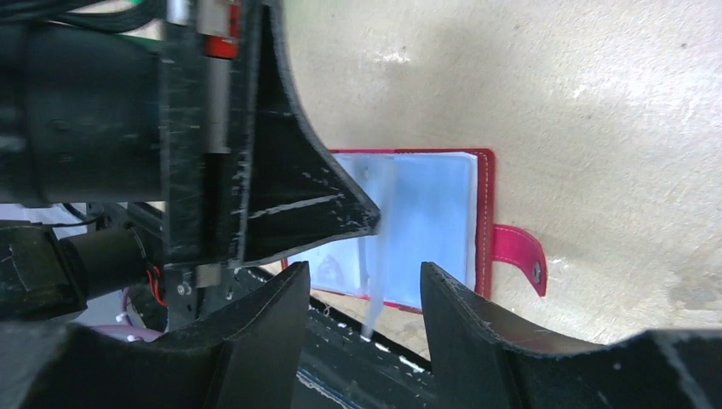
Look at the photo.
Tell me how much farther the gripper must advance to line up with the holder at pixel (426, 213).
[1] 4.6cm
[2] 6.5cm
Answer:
[2] 6.5cm
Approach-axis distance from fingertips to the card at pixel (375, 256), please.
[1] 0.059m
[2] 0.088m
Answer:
[1] 0.059m
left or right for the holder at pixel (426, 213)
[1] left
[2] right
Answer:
[2] right
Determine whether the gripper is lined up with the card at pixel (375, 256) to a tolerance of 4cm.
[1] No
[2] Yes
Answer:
[1] No
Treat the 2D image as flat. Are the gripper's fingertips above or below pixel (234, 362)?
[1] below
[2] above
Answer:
[2] above
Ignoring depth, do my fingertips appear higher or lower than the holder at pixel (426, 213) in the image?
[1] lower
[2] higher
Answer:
[1] lower
